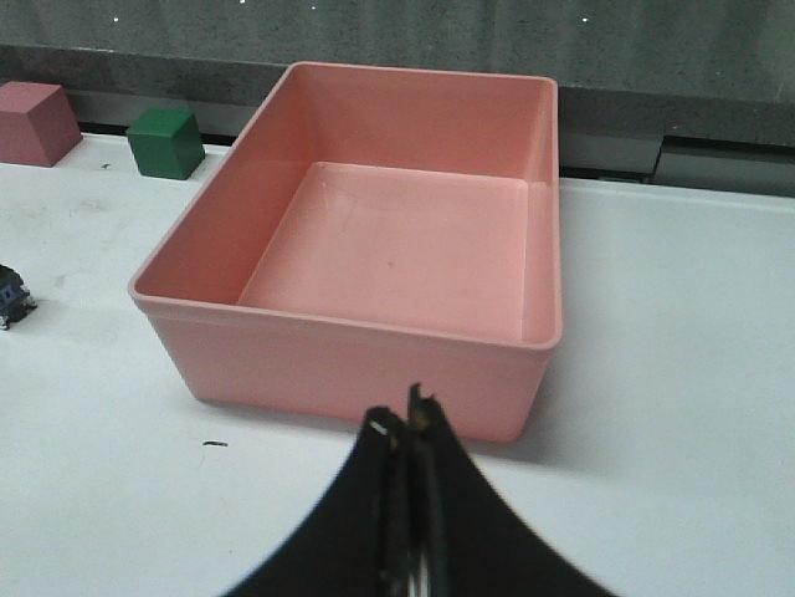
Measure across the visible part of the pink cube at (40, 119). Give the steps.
Real span ≈ 8.1 cm
Edges: (40, 83), (40, 164)
Span in the image = 164 - 83 = 81 px
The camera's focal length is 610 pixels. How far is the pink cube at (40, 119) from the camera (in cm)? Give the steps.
Distance = focal length * real span / span in the image = 610 * 8.1 / 81 = 61.0 cm
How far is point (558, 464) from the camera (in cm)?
37.7
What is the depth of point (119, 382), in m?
0.428
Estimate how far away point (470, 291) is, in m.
0.484
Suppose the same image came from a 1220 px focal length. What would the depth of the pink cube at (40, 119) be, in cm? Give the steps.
Distance = focal length * real span / span in the image = 1220 * 8.1 / 81 = 122.0 cm
